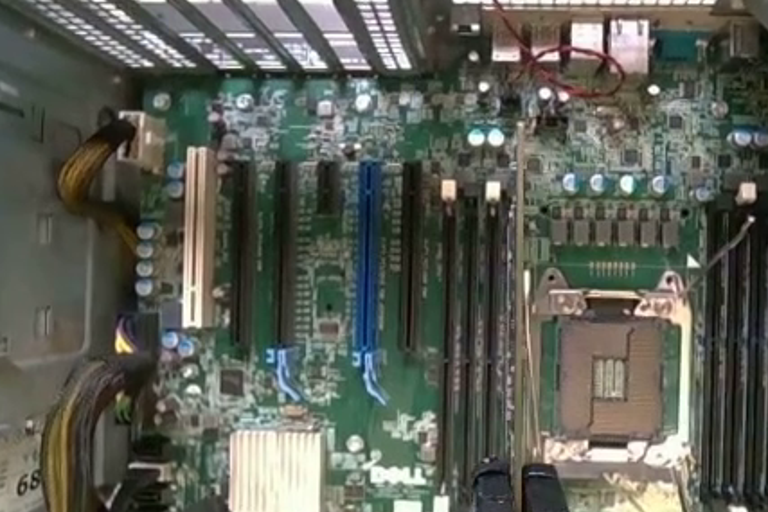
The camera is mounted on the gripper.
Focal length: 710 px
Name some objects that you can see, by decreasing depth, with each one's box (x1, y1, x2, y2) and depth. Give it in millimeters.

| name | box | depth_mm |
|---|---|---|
| black memory slot | [228, 162, 259, 352] | 339 |
| black memory slot | [270, 160, 299, 347] | 338 |
| black memory slot | [399, 162, 424, 354] | 336 |
| black memory slot | [437, 201, 459, 489] | 336 |
| black memory slot | [460, 196, 482, 489] | 336 |
| black memory slot | [480, 199, 507, 456] | 335 |
| black memory slot | [707, 212, 732, 496] | 332 |
| black memory slot | [698, 210, 721, 499] | 330 |
| black memory slot | [743, 214, 768, 503] | 329 |
| black memory slot | [723, 212, 745, 501] | 329 |
| blue expansion slot | [353, 162, 388, 404] | 329 |
| yellow black cable bundle | [58, 113, 137, 252] | 278 |

